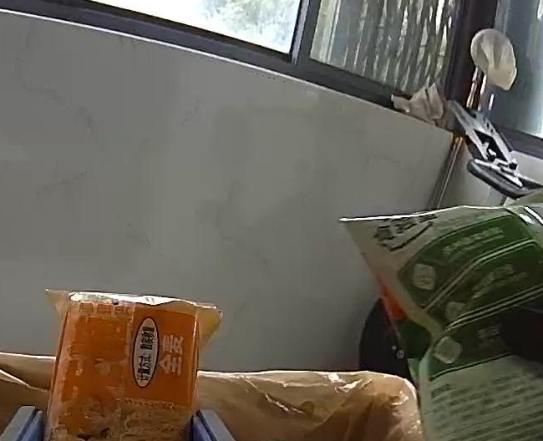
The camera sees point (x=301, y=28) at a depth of 1.86 metres.
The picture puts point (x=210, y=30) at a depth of 1.72 metres.
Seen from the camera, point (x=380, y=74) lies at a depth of 2.16 metres.
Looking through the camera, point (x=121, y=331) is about 0.14 metres away.
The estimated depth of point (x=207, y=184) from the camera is 1.66 metres.
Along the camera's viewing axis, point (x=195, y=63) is 1.55 metres out.
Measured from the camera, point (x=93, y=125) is 1.44 metres away.
